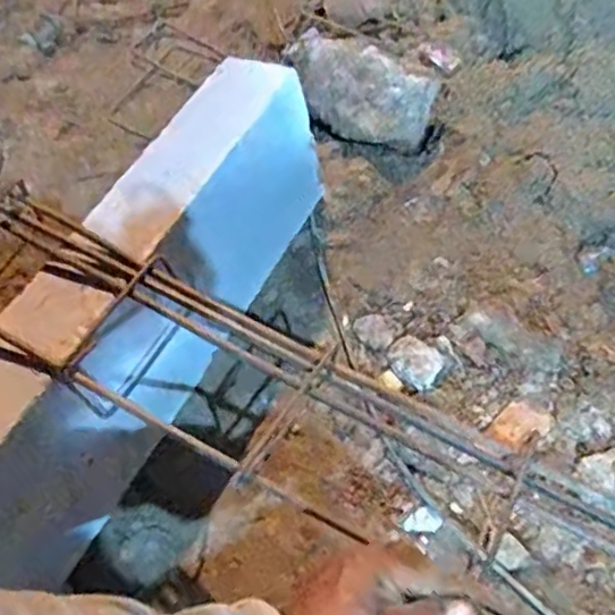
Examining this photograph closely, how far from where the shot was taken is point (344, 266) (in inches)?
33.83

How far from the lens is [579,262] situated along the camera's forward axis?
82.6cm

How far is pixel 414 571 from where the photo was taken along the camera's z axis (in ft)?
1.299

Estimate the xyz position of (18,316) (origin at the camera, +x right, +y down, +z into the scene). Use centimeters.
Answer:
(-26.9, 0.8, 60.4)

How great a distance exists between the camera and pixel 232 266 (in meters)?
0.742

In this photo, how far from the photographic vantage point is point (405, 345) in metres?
0.787

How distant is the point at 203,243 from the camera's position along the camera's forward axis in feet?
2.243

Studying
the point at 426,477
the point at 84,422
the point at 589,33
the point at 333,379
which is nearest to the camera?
the point at 333,379

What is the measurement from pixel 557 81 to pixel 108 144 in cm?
66.1

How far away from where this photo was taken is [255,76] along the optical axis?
727 millimetres

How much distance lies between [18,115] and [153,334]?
0.563 meters

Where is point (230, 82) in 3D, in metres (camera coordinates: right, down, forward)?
(-0.086, -0.252, 0.725)

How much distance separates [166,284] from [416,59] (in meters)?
0.619

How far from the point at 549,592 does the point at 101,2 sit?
118.1cm

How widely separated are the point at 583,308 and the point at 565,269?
6.2 centimetres

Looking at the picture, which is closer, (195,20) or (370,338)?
(370,338)

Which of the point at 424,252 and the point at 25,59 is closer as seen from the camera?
the point at 424,252

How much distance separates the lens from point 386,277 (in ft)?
2.783

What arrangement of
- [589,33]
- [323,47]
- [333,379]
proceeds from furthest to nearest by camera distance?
1. [323,47]
2. [589,33]
3. [333,379]

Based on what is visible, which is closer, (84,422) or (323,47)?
(84,422)

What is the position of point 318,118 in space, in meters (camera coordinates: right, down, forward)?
(0.016, -0.284, 0.975)

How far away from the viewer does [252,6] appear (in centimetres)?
117.4

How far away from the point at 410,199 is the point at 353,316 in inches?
8.22
